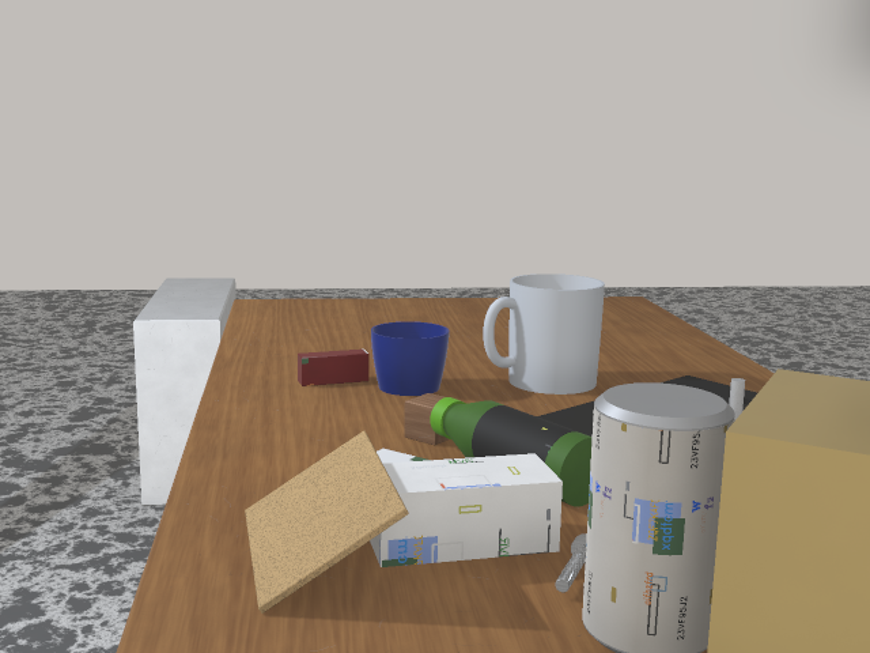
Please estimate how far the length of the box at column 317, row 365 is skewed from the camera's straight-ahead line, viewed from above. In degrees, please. 70
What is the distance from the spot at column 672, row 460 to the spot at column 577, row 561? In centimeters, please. 13.1
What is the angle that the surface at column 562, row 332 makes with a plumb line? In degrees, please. 1
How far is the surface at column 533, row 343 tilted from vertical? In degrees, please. 2
